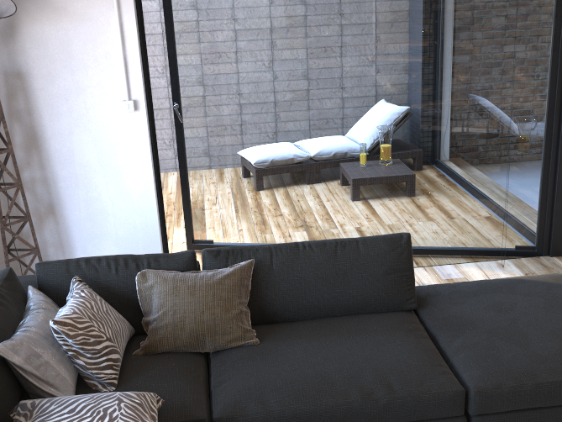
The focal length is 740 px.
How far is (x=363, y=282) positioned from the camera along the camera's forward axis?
3.31m

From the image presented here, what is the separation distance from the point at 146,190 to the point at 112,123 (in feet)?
1.38

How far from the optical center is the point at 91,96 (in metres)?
4.10

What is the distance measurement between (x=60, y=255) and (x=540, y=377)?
9.09 feet

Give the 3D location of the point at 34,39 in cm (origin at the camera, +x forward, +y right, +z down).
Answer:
(398, -129, -89)

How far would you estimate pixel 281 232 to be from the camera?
204 inches

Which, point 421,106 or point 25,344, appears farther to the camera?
point 421,106

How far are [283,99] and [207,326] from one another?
2.21m

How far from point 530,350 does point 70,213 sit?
8.63 feet

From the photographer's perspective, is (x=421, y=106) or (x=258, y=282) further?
(x=421, y=106)

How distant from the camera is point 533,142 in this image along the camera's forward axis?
4.67m

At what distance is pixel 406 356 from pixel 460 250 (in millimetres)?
2166

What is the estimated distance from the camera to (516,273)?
4.60 metres

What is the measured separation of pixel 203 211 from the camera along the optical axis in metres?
5.23

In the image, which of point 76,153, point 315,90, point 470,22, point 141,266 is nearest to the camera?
point 141,266

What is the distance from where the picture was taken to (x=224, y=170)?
5.11m

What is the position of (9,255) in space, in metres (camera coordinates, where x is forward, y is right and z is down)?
(4.31, -1.55, 0.26)

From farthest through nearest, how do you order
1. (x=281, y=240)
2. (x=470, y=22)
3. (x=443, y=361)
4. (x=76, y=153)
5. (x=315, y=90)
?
(x=281, y=240), (x=315, y=90), (x=470, y=22), (x=76, y=153), (x=443, y=361)

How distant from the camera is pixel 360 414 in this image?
2.71 meters

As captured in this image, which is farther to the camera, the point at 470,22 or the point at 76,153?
the point at 470,22

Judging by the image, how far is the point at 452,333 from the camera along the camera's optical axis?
3144mm

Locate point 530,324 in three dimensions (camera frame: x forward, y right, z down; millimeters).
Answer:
(3134, 1067, 486)

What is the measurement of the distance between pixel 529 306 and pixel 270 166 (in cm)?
223
